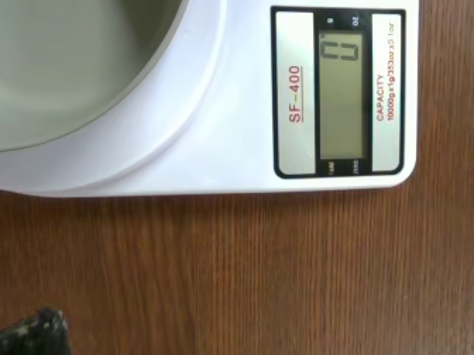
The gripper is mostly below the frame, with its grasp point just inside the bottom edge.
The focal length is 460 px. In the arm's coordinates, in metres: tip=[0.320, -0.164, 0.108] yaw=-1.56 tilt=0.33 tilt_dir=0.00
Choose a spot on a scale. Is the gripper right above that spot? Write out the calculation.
Scale: at (270, 109)
Where the gripper would land: (286, 223)
Gap right in the picture ~ -0.007 m
Gap up in the picture ~ 0.052 m
Picture right, in the arm's axes = (cos(yaw), sin(yaw)) = (cos(-1.56), sin(-1.56)) = (0.011, -1.000)
Picture up, in the arm's axes = (-sin(yaw), cos(yaw)) = (1.000, 0.011)
Move = gap right * picture right + gap up * picture up = -0.007 * (0.011, -1.000) + 0.052 * (1.000, 0.011) = (0.052, 0.008) m
New position = tip + move = (0.320, -0.164) + (0.052, 0.008) = (0.372, -0.156) m
Length of the move = sqrt(0.052**2 + 0.008**2) = 0.053 m
Lined up (within 0.02 m)? 0.053 >= 0.02, so no
